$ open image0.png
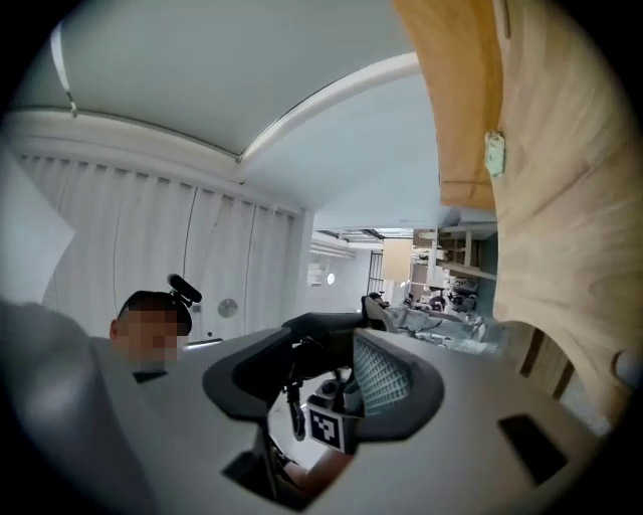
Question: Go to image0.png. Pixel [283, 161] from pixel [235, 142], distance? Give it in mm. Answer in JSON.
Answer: {"estimate_mm": 522}

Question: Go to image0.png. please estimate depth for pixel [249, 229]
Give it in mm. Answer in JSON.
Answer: {"estimate_mm": 1734}

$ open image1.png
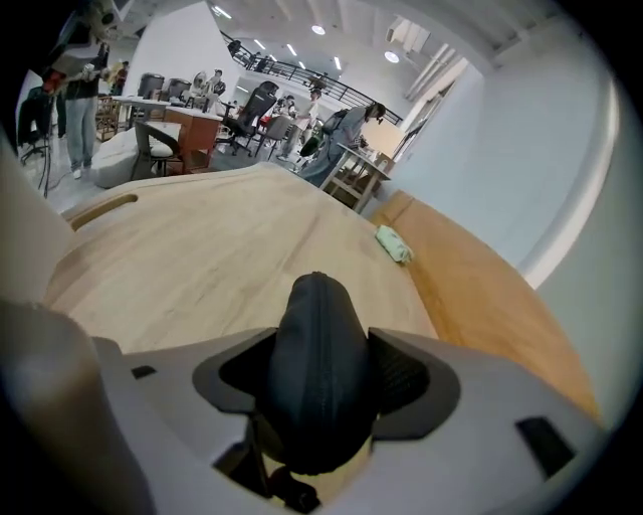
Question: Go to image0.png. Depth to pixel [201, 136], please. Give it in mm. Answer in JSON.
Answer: {"estimate_mm": 874}

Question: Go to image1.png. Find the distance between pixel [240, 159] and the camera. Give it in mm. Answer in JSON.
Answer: {"estimate_mm": 1759}

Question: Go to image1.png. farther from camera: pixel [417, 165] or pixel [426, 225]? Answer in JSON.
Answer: {"estimate": "pixel [417, 165]"}

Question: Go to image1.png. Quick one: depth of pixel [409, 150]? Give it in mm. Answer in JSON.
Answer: {"estimate_mm": 1716}

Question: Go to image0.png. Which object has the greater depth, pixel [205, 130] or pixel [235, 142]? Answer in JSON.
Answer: {"estimate": "pixel [235, 142]"}

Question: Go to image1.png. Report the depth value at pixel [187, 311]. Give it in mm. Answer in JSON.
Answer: {"estimate_mm": 110}

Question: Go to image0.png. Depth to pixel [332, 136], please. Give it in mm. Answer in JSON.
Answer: {"estimate_mm": 717}

